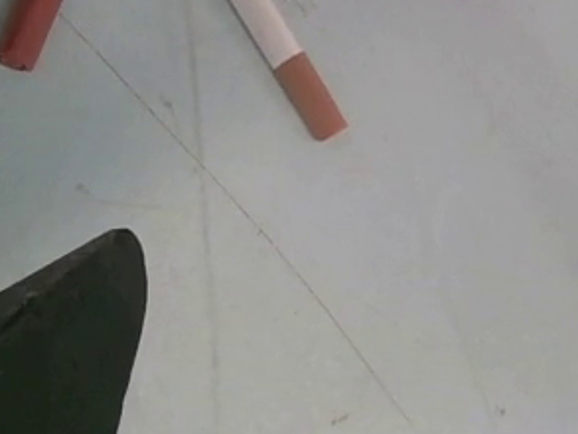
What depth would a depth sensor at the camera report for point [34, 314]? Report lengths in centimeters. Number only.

11.3

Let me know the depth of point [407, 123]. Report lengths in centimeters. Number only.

31.1

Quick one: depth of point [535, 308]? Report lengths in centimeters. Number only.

31.9

